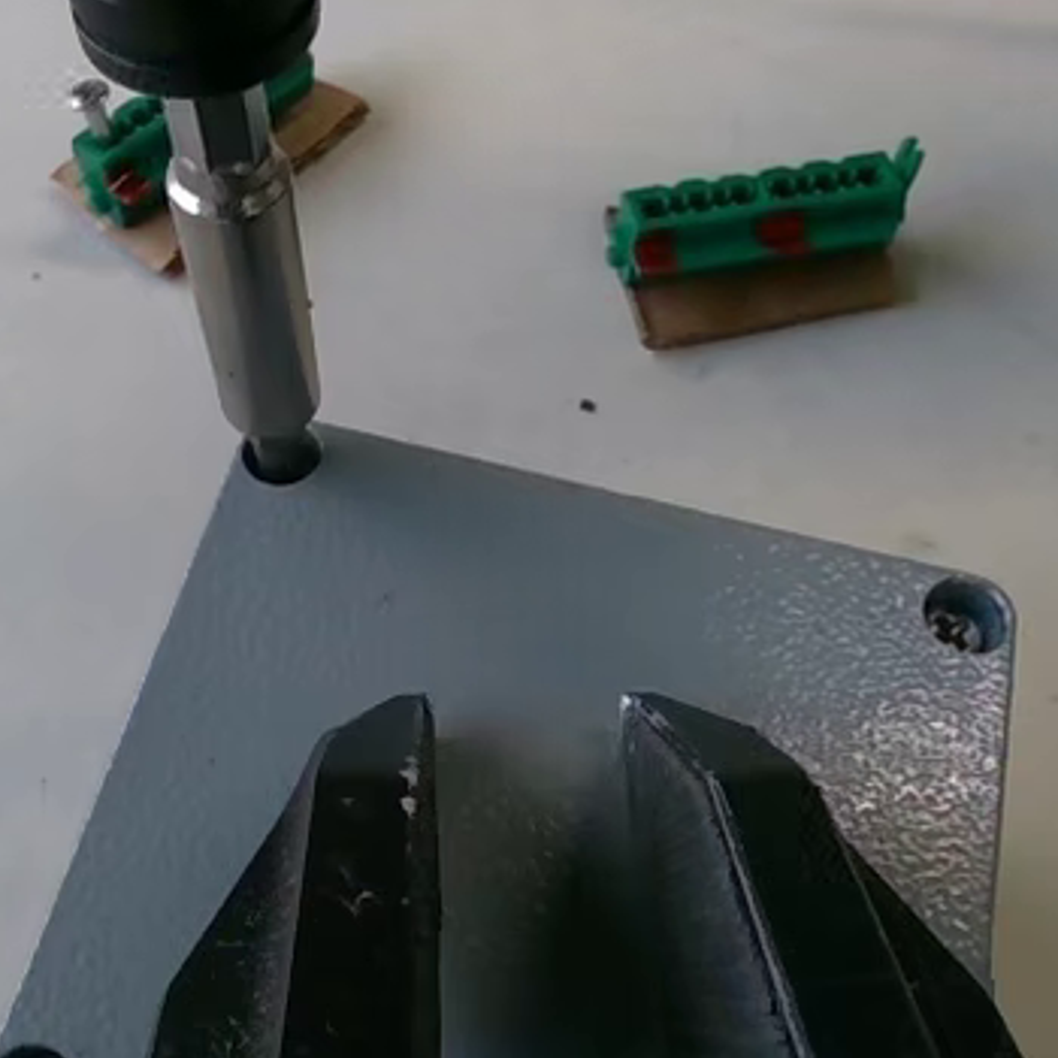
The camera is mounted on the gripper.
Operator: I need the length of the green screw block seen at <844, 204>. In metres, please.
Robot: 0.047 m
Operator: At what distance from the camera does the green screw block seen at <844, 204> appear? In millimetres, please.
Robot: 184 mm
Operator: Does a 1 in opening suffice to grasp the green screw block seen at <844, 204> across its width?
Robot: yes
